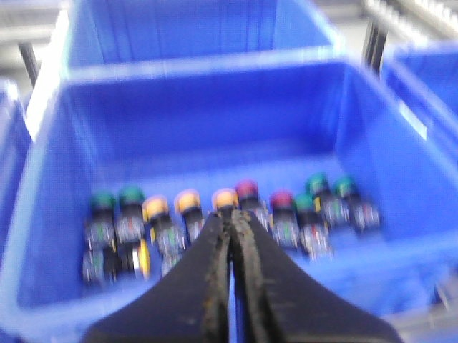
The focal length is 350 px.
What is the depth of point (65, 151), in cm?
43.8
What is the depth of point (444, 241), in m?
0.30
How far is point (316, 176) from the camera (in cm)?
52.6
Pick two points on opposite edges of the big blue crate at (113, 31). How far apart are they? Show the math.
True size ≈ 42.8 cm
Opposite edges: (67, 35), (321, 16)
Size in the image = √((321 − 67)² + (35 − 16)²) = 255 px
